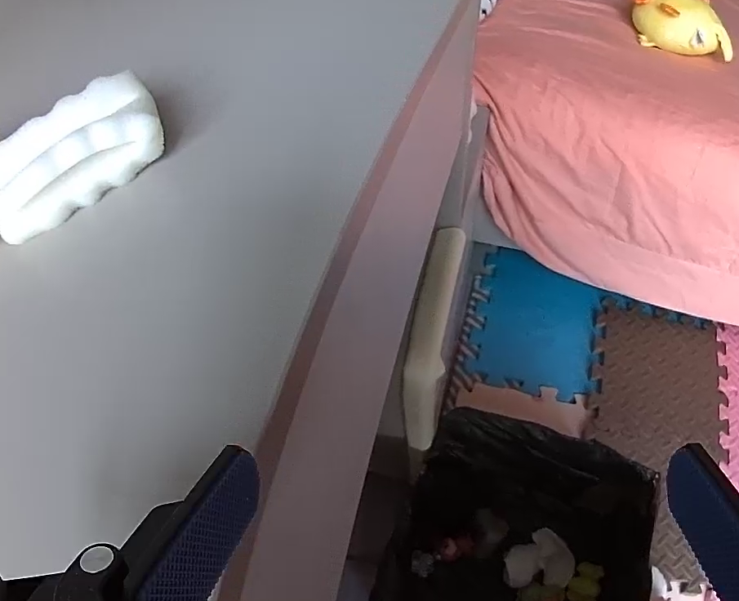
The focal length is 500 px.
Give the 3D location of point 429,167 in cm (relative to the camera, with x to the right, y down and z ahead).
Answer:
(3.5, -8.2, 30.1)

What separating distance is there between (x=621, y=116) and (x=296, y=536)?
76.5 cm

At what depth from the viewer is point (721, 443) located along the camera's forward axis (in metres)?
0.781

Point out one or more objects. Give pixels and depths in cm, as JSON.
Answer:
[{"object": "grey desk", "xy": [138, 390], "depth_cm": 13.6}, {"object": "yellow plush", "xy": [681, 23], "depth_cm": 72.2}, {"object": "white tissue", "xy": [540, 558], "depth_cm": 68.0}, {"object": "pink sheet", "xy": [710, 145], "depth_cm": 64.3}]

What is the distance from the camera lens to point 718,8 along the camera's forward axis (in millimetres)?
964

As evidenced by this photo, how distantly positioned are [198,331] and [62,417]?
0.053m

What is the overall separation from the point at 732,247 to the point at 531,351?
44.8cm

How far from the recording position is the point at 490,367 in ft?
3.135

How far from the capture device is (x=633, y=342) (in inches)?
36.92

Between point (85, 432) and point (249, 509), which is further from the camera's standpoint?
point (85, 432)

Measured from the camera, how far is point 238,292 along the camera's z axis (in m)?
0.152

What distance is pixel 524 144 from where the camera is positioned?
2.502 feet

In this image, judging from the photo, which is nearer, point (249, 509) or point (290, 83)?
point (249, 509)

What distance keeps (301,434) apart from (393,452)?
0.594 m

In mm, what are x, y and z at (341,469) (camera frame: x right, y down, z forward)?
(-14, 74, 215)

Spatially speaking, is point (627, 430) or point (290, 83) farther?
point (627, 430)

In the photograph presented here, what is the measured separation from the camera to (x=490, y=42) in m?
0.770

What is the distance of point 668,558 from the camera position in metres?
0.672
